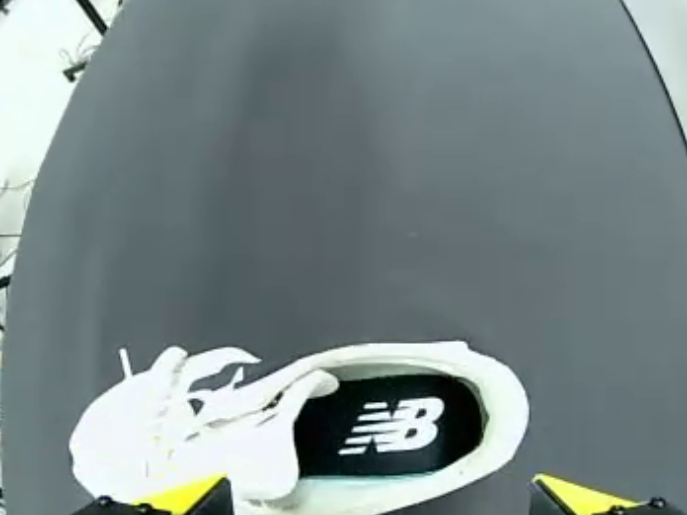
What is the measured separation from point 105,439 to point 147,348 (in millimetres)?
89

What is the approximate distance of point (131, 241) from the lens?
1.039 ft

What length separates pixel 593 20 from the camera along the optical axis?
1.207 ft

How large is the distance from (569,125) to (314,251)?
0.810 feet

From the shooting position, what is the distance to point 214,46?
38.9 centimetres

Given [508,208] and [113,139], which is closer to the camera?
[508,208]

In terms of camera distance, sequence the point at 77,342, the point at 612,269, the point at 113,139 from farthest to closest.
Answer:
the point at 113,139, the point at 77,342, the point at 612,269

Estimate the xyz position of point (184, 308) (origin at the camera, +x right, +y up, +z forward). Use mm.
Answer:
(-119, -34, 292)

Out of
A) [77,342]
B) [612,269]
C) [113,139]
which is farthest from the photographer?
[113,139]

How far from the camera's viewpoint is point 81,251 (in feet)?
1.055

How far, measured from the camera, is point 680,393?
0.232 m

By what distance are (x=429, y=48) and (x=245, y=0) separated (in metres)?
0.229

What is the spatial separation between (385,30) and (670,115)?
304 millimetres

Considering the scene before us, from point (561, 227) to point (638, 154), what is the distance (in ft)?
0.419

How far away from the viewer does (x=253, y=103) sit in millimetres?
351

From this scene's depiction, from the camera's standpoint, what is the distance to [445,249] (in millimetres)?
287

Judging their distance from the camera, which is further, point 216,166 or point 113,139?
point 113,139

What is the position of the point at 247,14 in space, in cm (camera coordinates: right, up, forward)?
(-11.2, 27.8, 40.4)

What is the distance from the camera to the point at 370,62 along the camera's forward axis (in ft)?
1.166

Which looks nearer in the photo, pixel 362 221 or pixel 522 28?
pixel 362 221

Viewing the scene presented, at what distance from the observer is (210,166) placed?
1.086 ft

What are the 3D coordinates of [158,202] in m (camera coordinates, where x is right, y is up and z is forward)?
(-0.156, 0.051, 0.326)

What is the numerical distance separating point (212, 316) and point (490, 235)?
209 millimetres
